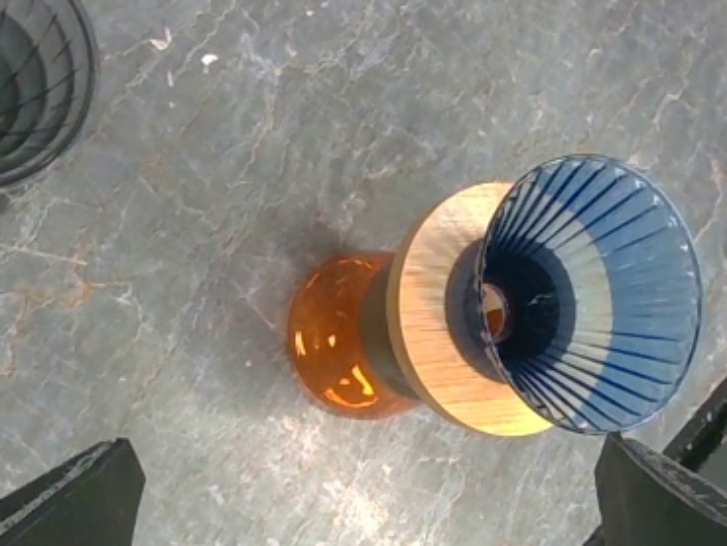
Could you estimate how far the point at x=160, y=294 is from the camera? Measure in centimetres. 42.1 cm
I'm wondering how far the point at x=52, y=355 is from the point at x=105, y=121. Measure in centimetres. 11.6 cm
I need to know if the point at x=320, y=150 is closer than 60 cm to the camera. yep
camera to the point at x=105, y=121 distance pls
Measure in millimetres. 421 mm
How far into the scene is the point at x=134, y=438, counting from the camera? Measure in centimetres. 40.7 cm
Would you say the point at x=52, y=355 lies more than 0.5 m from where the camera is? nope
